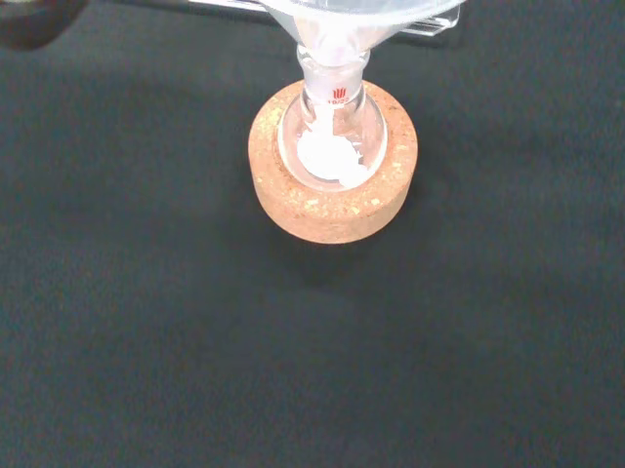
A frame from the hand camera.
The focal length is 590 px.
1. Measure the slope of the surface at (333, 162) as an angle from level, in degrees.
56 degrees
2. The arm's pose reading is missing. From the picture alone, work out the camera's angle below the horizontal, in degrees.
66 degrees
